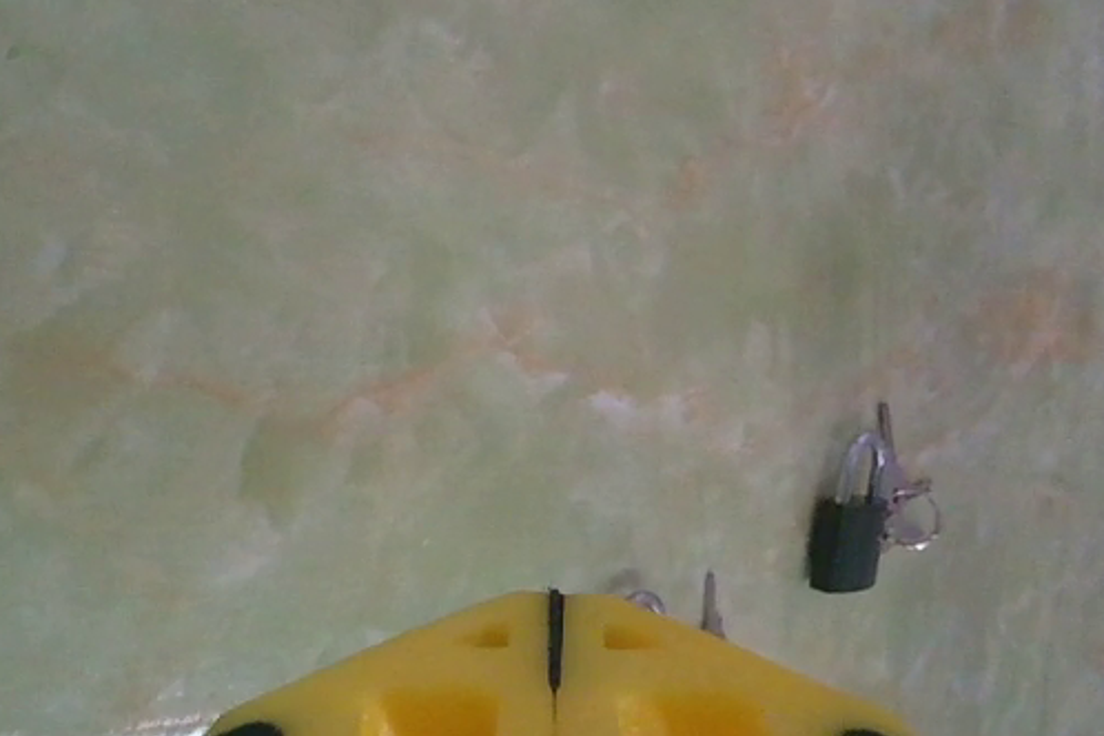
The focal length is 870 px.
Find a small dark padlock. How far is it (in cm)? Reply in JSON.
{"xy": [850, 522], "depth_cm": 27.2}
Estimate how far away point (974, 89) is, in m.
0.319
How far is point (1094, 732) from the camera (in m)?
0.532
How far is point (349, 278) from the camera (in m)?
0.158
